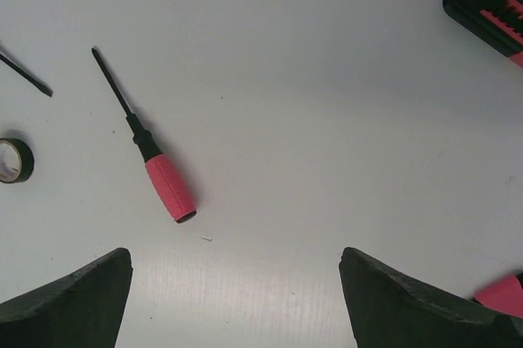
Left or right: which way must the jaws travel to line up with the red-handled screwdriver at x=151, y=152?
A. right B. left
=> B. left
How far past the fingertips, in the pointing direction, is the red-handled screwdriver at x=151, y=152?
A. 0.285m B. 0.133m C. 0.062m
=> B. 0.133m
